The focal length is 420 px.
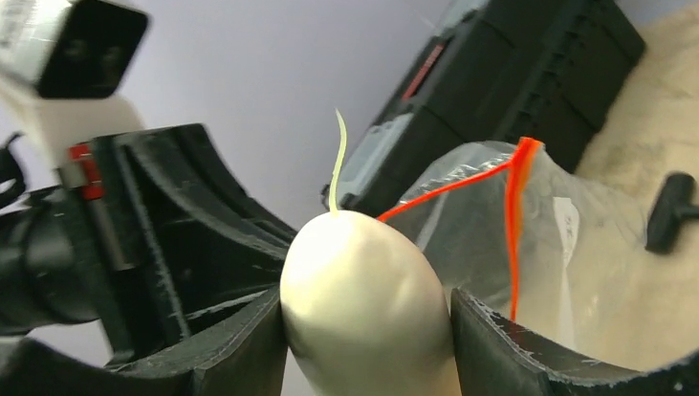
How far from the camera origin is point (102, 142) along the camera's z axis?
156 mm

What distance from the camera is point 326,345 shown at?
0.377ft

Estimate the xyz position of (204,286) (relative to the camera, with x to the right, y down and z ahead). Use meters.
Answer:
(-0.060, 0.037, 0.177)

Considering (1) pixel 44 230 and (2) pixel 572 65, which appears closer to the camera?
(1) pixel 44 230

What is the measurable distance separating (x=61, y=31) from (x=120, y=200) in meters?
0.06

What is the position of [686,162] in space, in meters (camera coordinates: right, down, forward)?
(0.307, -0.033, 0.355)

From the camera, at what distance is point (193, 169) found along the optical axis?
0.18 metres

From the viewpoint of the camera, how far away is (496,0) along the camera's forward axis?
0.44 metres

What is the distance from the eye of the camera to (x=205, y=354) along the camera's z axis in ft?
0.27

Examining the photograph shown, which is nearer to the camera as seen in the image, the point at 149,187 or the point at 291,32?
the point at 149,187

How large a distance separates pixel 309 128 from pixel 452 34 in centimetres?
29.5

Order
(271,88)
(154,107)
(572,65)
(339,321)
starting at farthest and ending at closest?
(271,88)
(154,107)
(572,65)
(339,321)

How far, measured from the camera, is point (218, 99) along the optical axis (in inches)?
25.82

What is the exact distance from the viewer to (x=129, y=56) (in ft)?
0.59

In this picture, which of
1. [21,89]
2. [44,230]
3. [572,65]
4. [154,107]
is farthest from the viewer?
[154,107]

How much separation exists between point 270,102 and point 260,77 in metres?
0.04

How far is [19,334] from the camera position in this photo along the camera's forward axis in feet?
0.65

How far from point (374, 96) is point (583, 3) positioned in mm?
369

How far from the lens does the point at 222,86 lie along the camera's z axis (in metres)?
0.66

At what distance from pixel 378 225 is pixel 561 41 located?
423 mm

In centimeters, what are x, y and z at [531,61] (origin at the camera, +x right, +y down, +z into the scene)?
(19.7, -14.8, 43.6)

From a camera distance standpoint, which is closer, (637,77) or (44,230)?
(44,230)

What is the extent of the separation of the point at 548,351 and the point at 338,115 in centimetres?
64.4
